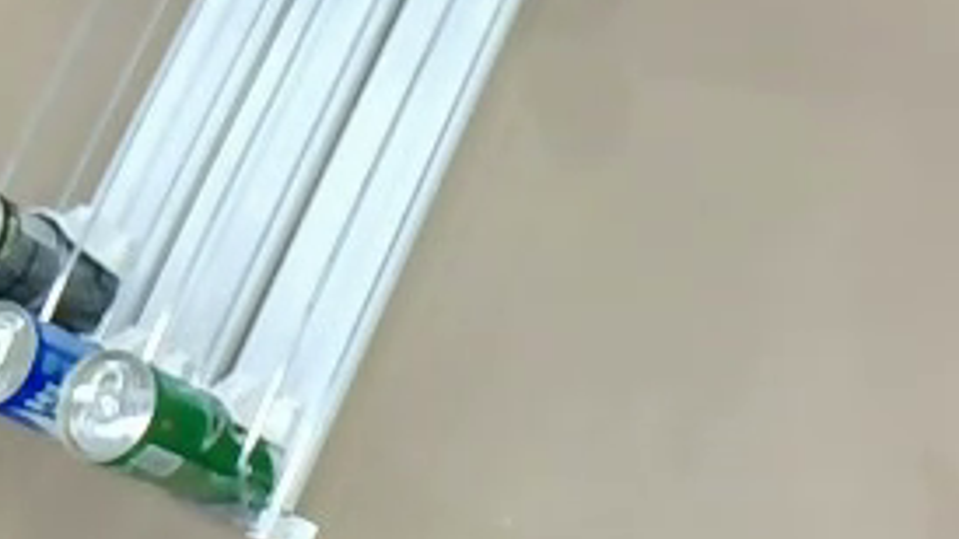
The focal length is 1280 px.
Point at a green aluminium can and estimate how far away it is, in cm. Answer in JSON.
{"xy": [134, 418], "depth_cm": 54.7}
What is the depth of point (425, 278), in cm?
67.3
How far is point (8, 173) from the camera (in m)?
0.823
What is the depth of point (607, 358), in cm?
62.1
